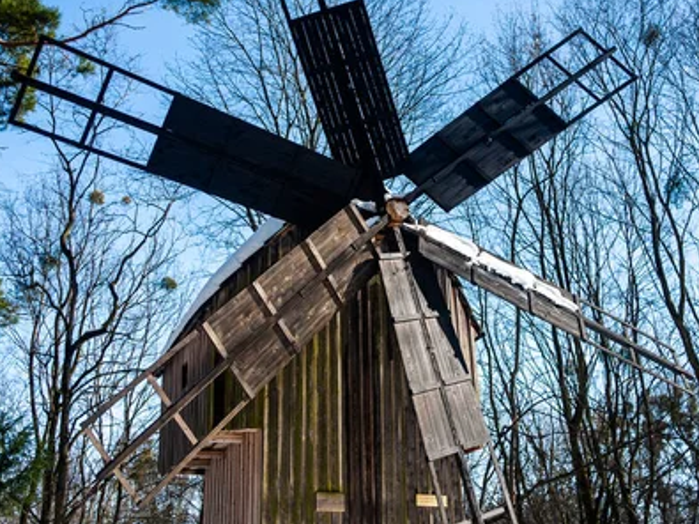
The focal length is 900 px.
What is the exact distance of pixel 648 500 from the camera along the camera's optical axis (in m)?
16.7

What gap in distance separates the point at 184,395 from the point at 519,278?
3.90m

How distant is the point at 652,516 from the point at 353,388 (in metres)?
13.8

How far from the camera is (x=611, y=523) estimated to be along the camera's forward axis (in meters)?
16.9

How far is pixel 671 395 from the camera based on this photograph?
17.6m

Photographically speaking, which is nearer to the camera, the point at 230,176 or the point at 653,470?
the point at 230,176

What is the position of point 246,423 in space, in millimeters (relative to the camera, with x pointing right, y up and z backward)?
(-1105, -1741, -9729)

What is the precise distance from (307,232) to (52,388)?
11839 millimetres

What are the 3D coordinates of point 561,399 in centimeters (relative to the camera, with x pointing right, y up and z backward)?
(419, -271, -1785)

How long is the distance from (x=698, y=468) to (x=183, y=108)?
12.4 meters

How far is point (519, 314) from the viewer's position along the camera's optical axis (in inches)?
737

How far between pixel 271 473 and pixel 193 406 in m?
1.86

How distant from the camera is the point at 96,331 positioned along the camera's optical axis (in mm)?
19120

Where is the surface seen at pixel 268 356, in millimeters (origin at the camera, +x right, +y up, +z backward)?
(-815, -946, -9034)

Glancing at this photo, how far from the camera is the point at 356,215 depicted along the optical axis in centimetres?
971

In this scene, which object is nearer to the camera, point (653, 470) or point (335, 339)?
point (335, 339)

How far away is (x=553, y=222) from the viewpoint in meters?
18.3

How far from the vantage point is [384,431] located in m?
9.75

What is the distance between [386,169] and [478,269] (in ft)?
5.29

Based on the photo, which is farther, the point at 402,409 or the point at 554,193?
the point at 554,193

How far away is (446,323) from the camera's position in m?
9.73
